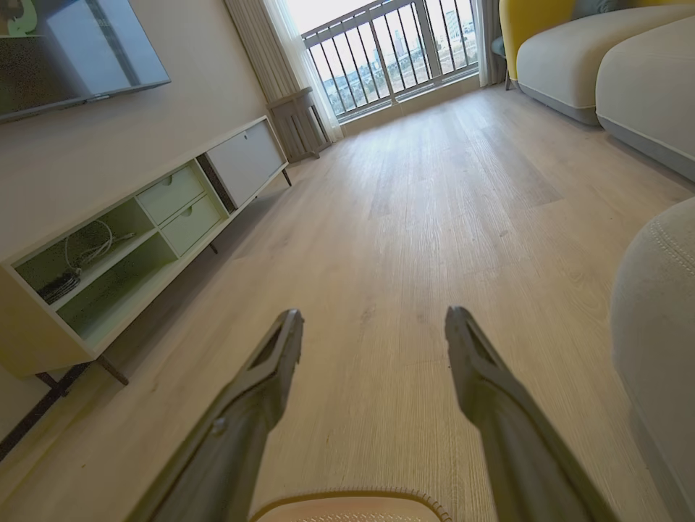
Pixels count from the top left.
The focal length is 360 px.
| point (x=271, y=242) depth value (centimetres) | 192.3 |
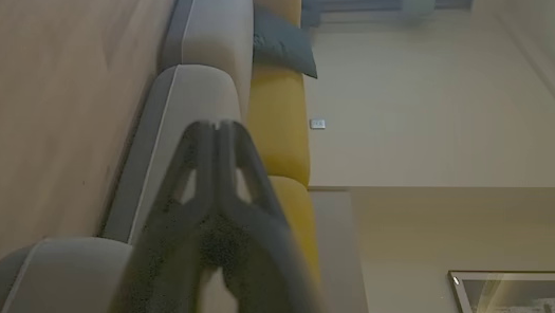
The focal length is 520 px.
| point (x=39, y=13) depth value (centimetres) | 104.8 |
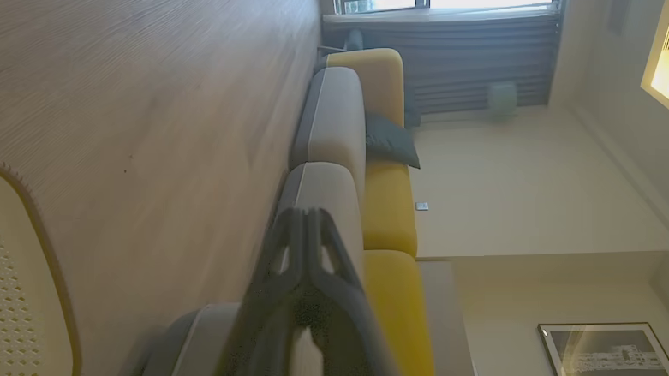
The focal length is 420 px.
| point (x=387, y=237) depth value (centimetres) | 245.0 |
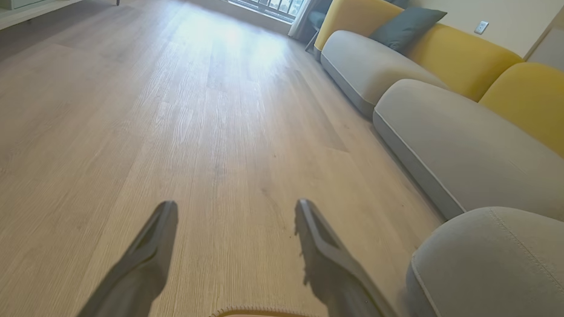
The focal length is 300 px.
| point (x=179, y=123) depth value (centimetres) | 115.3 |
